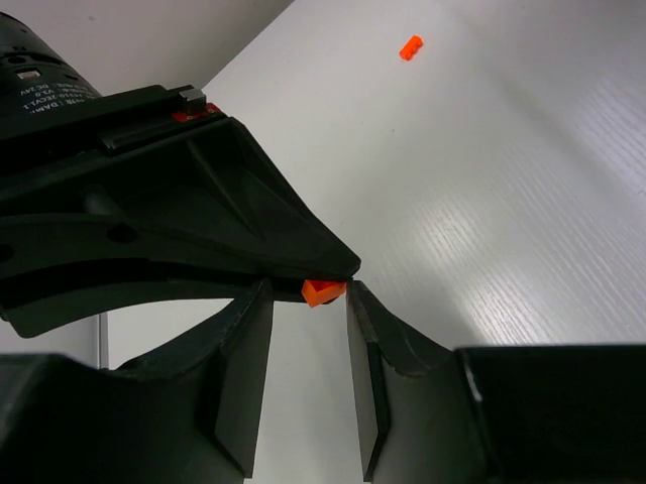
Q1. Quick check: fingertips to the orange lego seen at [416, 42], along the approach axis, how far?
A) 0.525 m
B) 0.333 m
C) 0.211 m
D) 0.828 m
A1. B

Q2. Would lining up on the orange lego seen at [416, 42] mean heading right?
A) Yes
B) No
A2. A

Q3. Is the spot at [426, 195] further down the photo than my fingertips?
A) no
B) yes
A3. A

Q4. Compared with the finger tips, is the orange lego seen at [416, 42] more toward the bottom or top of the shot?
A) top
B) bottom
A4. A

